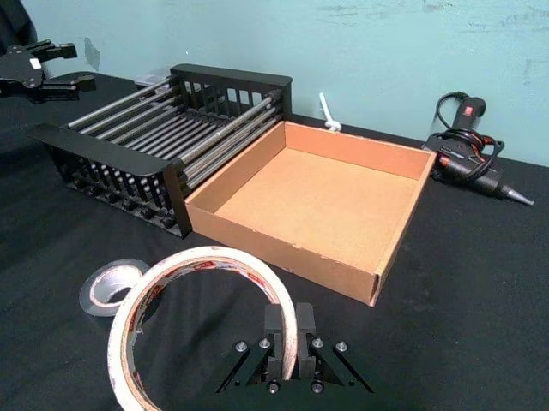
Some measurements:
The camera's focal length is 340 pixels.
[request] How far would I have to move to get from the point at (x=381, y=356) to the white tape at (x=197, y=301) in a straight line?
[reply] Looks like 15.4 cm.
[request] How far would I have to move to get from the point at (x=356, y=227) to the point at (x=76, y=148) in a straight line?
[reply] Looks like 29.9 cm.
[request] How far would I have to move to get from the point at (x=405, y=184) to the point at (x=273, y=310) in a straight line?
[reply] Looks like 29.5 cm.
